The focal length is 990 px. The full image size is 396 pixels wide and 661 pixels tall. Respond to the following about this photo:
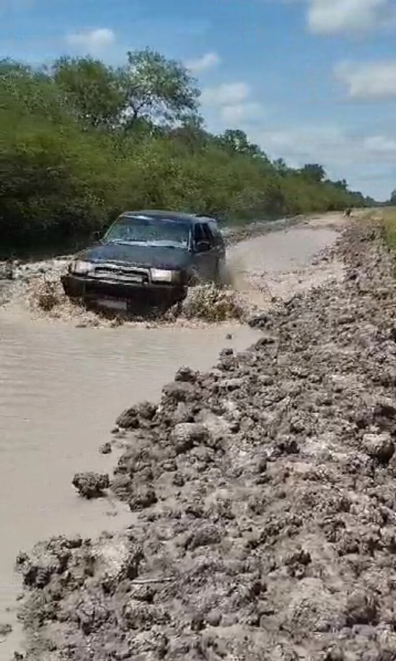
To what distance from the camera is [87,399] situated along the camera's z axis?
31.8 ft

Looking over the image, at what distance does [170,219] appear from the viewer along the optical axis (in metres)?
15.7

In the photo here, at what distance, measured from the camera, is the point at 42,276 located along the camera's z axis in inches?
731

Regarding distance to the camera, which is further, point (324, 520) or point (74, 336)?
point (74, 336)

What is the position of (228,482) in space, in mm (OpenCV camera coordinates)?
(199, 985, 6438)

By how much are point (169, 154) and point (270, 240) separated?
546 inches

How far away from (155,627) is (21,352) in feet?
26.5

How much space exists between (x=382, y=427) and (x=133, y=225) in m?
8.43

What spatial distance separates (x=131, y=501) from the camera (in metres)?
6.35

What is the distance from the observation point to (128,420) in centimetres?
841

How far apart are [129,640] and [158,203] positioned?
4166cm

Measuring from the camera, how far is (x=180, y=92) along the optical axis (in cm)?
6169

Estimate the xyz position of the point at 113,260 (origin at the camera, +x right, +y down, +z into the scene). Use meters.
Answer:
(-1.20, -1.00, 14.19)

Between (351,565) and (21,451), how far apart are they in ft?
11.7

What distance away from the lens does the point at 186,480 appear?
6.57 m

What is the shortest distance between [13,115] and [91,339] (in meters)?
20.0

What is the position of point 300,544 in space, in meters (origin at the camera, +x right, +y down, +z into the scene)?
(0.52, 1.08, 5.01)

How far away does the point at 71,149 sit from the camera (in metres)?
34.3

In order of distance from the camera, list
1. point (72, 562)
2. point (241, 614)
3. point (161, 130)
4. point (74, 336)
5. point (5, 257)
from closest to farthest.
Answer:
point (241, 614), point (72, 562), point (74, 336), point (5, 257), point (161, 130)

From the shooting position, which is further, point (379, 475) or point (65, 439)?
point (65, 439)

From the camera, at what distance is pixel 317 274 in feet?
94.7

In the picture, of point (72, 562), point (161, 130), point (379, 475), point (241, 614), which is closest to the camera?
point (241, 614)

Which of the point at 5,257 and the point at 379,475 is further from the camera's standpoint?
the point at 5,257
